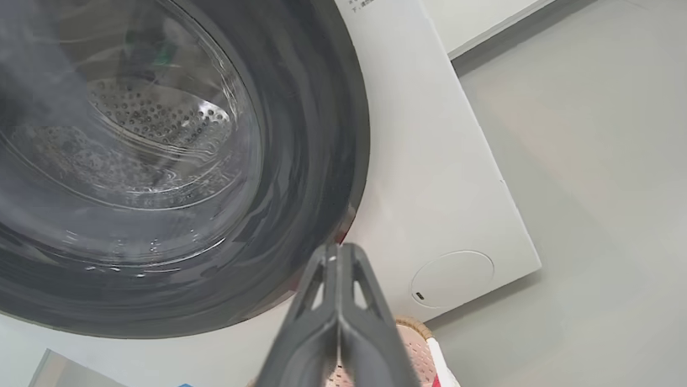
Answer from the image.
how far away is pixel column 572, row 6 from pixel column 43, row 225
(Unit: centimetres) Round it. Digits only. 121
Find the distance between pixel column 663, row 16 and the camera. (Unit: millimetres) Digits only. 853
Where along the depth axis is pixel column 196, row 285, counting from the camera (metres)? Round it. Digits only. 0.48
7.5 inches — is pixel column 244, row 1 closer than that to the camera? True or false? False
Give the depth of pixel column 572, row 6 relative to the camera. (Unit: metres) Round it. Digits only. 1.08
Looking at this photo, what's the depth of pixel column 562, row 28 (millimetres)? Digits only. 1029
